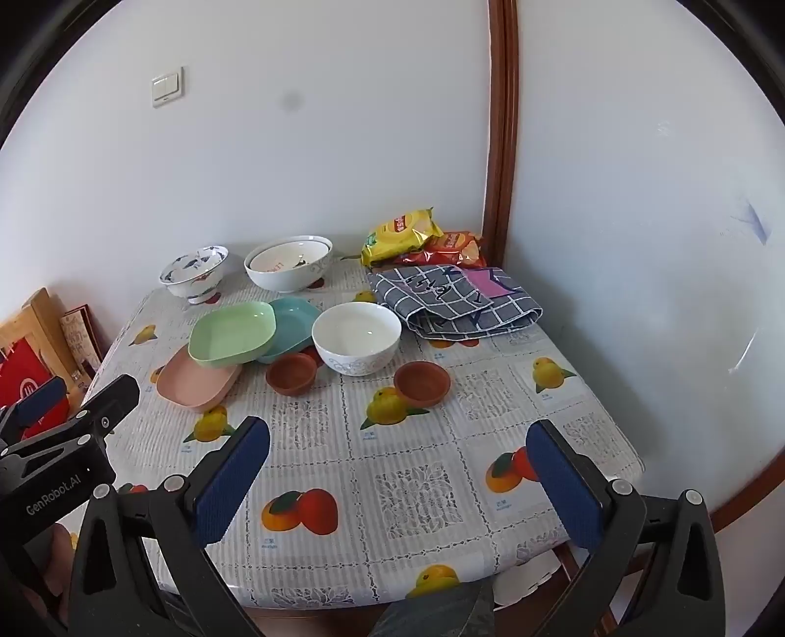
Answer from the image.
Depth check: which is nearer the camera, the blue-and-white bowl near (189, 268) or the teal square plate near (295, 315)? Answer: the teal square plate
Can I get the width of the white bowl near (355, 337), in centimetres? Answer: 11.9 centimetres
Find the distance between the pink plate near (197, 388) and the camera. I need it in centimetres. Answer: 38.1 centimetres
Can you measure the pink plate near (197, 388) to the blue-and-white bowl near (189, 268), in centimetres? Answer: 39.7 centimetres
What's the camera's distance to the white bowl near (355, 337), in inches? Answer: 17.9 inches
